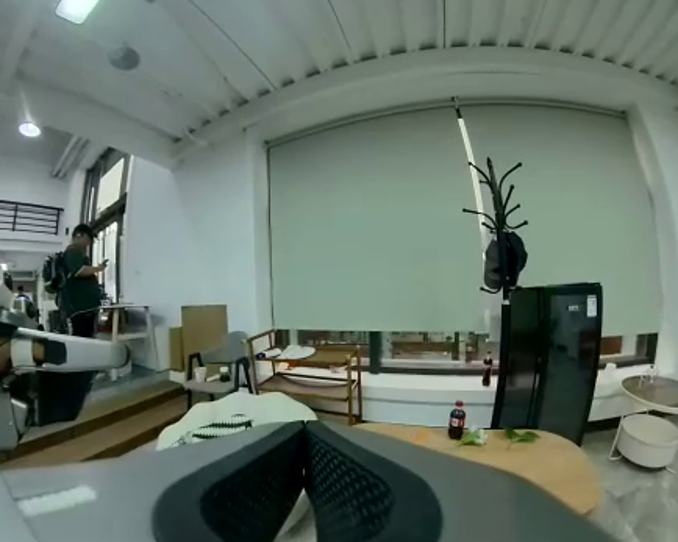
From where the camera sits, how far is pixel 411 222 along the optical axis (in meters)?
1.72

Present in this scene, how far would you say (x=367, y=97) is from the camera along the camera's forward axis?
173.7 centimetres

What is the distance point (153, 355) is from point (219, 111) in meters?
2.57

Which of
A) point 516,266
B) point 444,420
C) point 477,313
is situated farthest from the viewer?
point 477,313

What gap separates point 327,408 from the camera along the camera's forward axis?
1.53 m

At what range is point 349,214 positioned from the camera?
1855mm

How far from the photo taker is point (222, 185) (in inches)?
79.61

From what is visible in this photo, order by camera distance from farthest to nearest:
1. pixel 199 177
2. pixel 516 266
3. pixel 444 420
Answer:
pixel 199 177, pixel 444 420, pixel 516 266

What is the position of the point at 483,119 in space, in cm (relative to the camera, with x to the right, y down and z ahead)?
(113.1, -119.2, 159.7)

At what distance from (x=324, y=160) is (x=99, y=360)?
6.856 ft

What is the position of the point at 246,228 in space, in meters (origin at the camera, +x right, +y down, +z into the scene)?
(-0.775, -0.372, 1.902)

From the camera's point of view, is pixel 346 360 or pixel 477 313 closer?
pixel 346 360

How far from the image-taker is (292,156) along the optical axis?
2045 mm

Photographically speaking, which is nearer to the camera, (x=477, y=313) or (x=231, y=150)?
(x=477, y=313)

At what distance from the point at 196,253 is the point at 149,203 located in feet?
4.07

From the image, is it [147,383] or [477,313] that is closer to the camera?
[477,313]

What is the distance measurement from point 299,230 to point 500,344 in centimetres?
163.2

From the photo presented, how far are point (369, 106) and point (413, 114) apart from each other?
0.36 meters

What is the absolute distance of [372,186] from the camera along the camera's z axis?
5.964ft

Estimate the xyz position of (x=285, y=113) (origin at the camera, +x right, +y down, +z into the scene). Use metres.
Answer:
(-0.429, -1.389, 1.870)

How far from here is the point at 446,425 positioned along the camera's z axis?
53.01 inches

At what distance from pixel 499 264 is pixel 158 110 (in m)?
2.91

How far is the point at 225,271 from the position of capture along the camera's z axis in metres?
1.94
